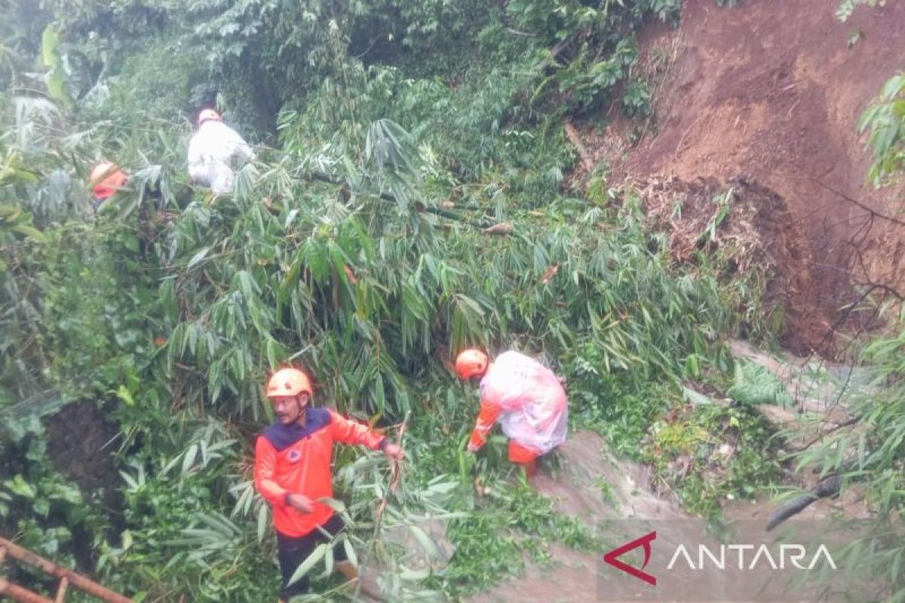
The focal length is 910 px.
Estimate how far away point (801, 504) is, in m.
4.523
